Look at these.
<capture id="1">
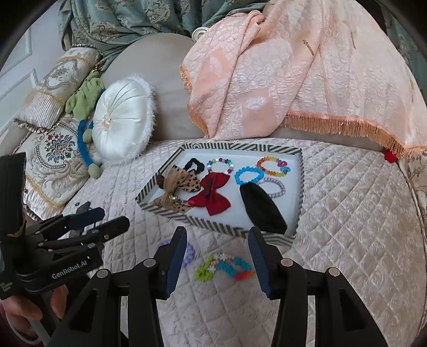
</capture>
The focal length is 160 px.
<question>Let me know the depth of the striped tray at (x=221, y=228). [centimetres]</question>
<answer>25.4 centimetres</answer>
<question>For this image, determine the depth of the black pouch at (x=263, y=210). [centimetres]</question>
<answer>23.5 centimetres</answer>
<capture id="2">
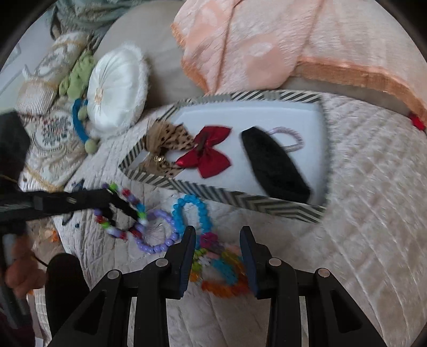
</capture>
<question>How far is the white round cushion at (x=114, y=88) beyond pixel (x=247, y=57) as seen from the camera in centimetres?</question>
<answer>10.2 centimetres</answer>
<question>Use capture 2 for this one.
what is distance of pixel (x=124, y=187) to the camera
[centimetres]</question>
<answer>29.2 centimetres</answer>
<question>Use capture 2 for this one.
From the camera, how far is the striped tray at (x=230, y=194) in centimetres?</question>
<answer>16.2 centimetres</answer>
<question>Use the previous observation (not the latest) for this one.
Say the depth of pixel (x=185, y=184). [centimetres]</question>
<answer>33.7 centimetres</answer>
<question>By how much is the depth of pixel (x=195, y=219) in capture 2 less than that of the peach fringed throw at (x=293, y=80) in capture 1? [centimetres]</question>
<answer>11.2 centimetres</answer>
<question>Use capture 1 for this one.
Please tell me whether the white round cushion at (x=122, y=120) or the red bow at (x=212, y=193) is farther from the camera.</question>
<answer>The white round cushion</answer>
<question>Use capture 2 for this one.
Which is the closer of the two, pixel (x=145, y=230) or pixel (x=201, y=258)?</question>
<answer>Pixel (x=201, y=258)</answer>
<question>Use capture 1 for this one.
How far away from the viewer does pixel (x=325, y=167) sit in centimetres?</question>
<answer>31.9 centimetres</answer>
